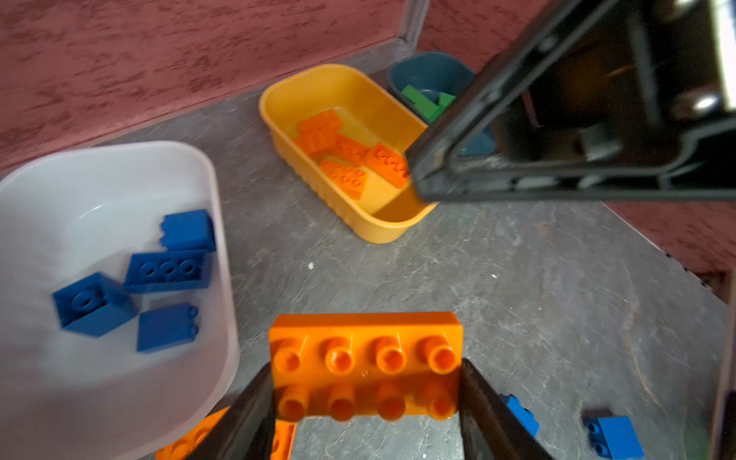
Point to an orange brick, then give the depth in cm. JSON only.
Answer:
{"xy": [365, 366], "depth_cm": 8.5}

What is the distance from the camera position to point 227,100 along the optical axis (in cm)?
39.2

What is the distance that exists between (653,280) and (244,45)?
27.33 inches

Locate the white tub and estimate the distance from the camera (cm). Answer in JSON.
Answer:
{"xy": [119, 179], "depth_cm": 26.6}

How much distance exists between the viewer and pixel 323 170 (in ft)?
1.091

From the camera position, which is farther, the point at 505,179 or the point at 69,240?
the point at 69,240

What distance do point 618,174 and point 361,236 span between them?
0.260 metres

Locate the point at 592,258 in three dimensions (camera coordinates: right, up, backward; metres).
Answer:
(0.336, -0.041, -0.383)

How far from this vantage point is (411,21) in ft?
1.917

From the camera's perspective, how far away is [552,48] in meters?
0.065

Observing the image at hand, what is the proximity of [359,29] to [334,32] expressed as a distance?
0.222ft

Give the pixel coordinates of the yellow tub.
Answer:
(318,187)

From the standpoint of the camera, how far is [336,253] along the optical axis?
311 millimetres

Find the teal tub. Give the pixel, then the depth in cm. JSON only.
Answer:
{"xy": [430, 67], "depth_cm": 45.2}

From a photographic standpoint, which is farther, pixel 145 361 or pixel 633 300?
pixel 633 300

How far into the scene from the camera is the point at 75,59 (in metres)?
0.280

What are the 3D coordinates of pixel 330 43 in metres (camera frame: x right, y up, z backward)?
(-0.067, 0.331, -0.497)

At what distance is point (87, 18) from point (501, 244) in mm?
535

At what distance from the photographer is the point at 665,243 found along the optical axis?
0.474 meters

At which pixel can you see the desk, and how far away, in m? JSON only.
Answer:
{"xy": [518, 279], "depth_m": 0.342}

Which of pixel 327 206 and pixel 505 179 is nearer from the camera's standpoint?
pixel 505 179

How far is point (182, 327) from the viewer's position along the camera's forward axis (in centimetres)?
23.1
